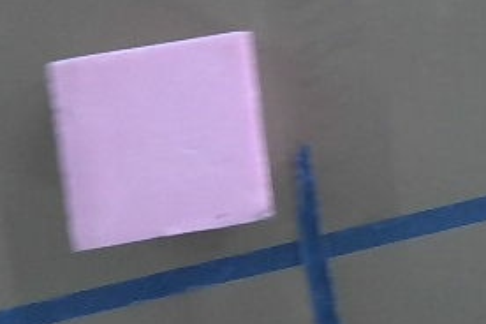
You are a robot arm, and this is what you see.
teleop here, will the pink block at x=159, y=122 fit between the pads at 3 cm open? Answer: No
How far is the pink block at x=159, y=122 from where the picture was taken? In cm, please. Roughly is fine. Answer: 25 cm
